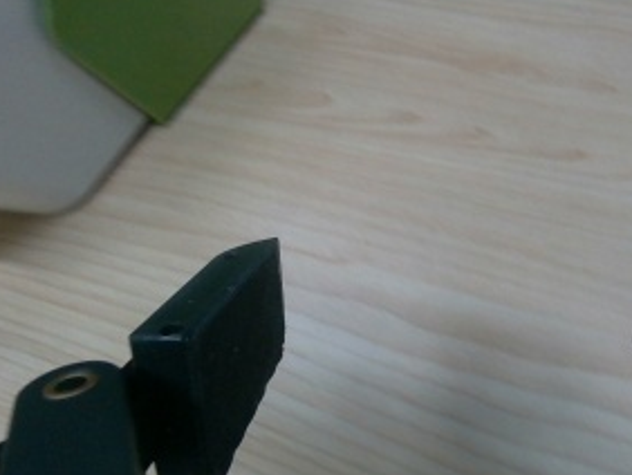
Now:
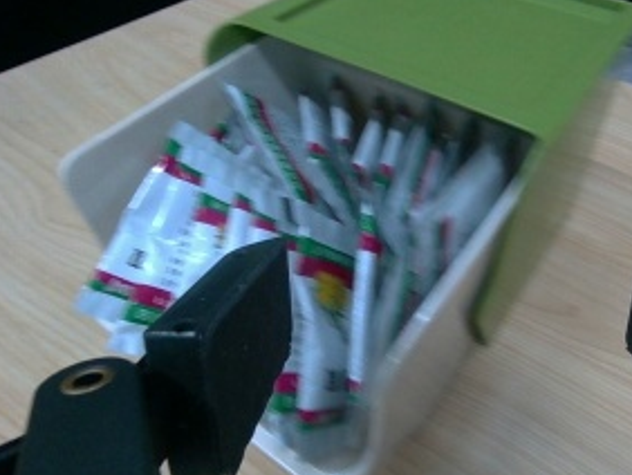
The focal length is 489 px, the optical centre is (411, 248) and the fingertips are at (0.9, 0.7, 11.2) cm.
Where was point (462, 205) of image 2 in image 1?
out of view
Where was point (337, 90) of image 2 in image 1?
out of view
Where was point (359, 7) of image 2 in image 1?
out of view
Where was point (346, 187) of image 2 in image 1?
out of view
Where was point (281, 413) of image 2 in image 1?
out of view
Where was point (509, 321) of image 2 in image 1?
[194, 103]
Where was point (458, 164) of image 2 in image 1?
out of view
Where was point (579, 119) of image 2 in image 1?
out of view
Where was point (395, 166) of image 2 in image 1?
out of view
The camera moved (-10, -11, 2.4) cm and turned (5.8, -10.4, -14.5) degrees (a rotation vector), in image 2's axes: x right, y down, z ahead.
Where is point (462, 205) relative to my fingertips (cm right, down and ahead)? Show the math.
Same point in image 1: out of view, so can't triangulate
Depth ≈ 16.6 cm
Right of the camera = (x - centre x) · depth / focal length = (462 - 411) · 16.6 / 489 = 1.7 cm
Down from the camera = (y - centre y) · depth / focal length = (205 - 248) · 16.6 / 489 = -1.5 cm
Offset = (right, down, depth) - fingertips = (1.7, -1.5, 16.6) - (0.9, 0.7, 11.2) = (0.8, -2.2, 5.4) cm
Would the fingertips close on that exact spot? no
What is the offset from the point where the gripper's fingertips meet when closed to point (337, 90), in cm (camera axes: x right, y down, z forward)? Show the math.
Same point in image 1: out of view, so can't triangulate
Depth ≈ 23.5 cm
Right of the camera = (x - centre x) · depth / focal length = (337 - 411) · 23.5 / 489 = -3.6 cm
Down from the camera = (y - centre y) · depth / focal length = (90 - 248) · 23.5 / 489 = -7.6 cm
Offset = (right, down, depth) - fingertips = (-3.6, -7.6, 23.5) - (0.9, 0.7, 11.2) = (-4.5, -8.3, 12.3) cm
Would the fingertips close on that exact spot? no
